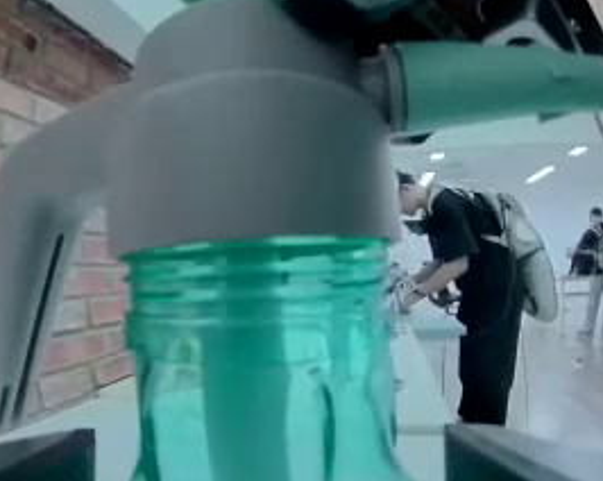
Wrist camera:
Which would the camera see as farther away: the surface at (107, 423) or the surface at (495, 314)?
the surface at (495, 314)
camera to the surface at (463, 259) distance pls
151cm
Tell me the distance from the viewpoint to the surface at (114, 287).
63cm
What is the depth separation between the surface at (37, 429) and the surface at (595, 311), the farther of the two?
318cm
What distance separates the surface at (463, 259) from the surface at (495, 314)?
33cm
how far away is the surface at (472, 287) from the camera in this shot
155cm
